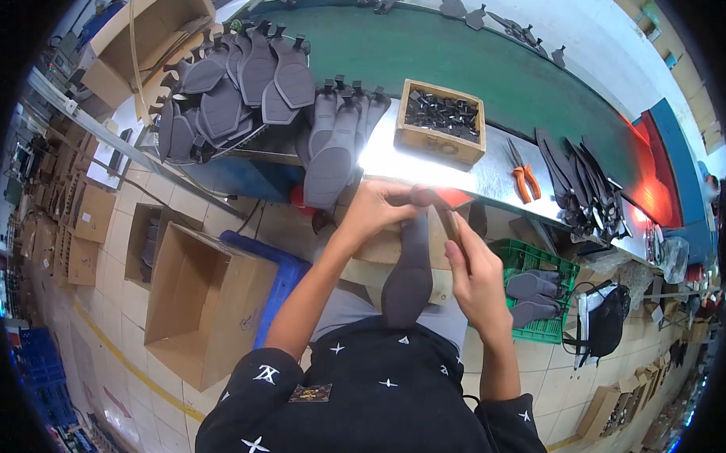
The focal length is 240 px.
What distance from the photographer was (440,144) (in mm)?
429

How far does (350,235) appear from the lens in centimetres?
34.4

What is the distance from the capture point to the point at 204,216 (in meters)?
1.263

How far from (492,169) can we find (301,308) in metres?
0.474

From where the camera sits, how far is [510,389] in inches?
10.29

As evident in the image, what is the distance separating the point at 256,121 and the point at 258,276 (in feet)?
1.711

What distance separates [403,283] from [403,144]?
0.269 m

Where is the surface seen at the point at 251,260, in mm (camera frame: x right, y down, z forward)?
(-334, 100, 669)

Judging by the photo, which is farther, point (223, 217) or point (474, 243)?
point (223, 217)

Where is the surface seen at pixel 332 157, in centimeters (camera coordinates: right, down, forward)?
(-5.7, -13.0, 44.1)

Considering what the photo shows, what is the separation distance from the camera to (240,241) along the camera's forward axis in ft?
3.075

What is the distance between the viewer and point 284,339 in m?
0.352

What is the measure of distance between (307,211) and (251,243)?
357 mm

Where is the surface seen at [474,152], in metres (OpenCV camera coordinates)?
(0.217, -0.147, 0.423)

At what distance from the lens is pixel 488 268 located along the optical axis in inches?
9.45

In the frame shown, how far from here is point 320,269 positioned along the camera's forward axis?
1.159 feet

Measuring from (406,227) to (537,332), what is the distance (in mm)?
662

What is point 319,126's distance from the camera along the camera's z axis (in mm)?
456

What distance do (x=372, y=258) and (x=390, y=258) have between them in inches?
1.15
